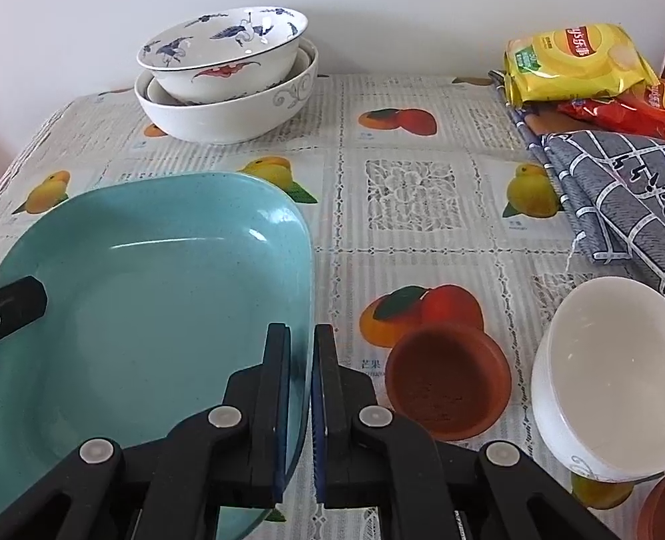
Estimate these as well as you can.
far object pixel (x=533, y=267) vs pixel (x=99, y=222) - Pixel (x=533, y=267).
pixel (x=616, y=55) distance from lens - 32.1cm.
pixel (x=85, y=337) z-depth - 14.9cm.
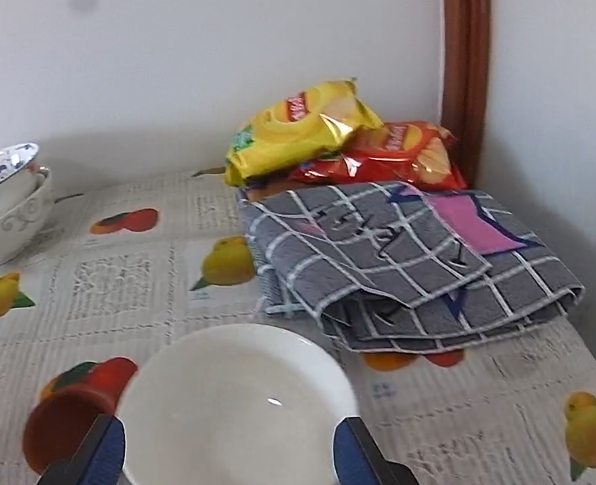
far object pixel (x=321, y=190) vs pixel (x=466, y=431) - Pixel (x=321, y=190).
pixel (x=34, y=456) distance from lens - 18.6cm.
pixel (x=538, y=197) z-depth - 50.0cm.
